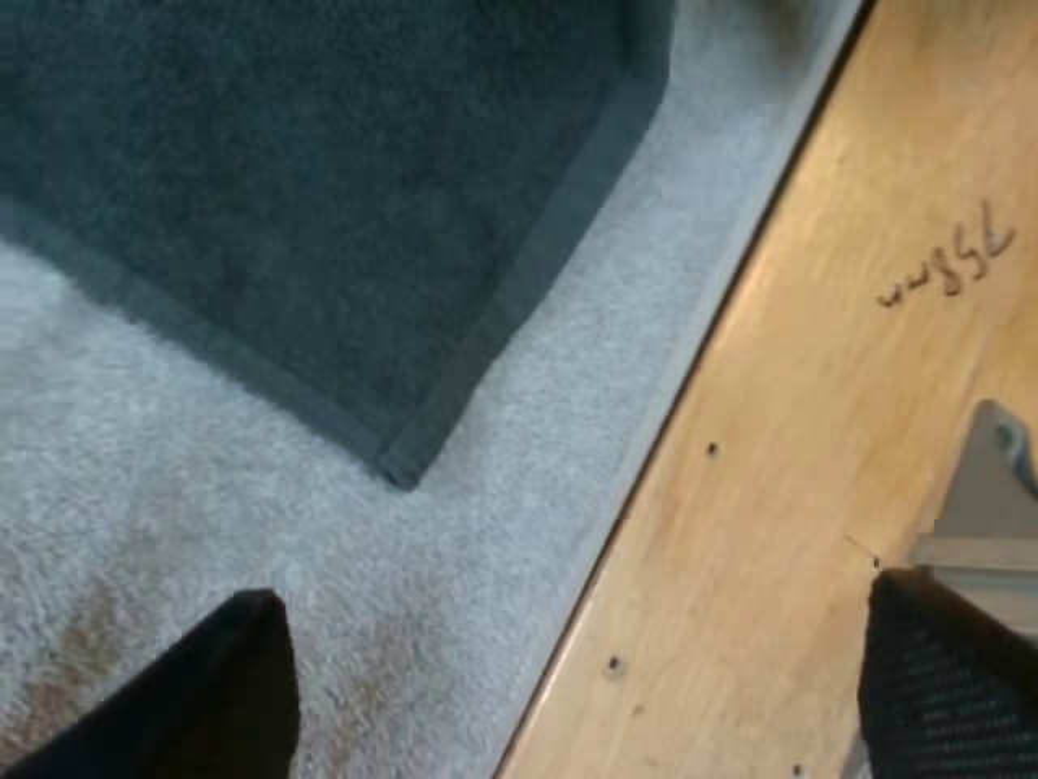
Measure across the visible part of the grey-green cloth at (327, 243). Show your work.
Actual span ≈ 13.5 cm
Edge pixels: (30, 243), (574, 243)
Span in pixels = 574 - 30 = 544 px
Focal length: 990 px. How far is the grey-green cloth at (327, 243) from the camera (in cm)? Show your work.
Depth = focal length · actual span / span in pixels = 990 · 13.5 / 544 = 24.6 cm
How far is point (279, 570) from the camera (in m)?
0.233
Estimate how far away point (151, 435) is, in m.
0.225
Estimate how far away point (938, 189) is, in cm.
33.1
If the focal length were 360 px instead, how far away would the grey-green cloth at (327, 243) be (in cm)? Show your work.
Depth = focal length · actual span / span in pixels = 360 · 13.5 / 544 = 8.9 cm
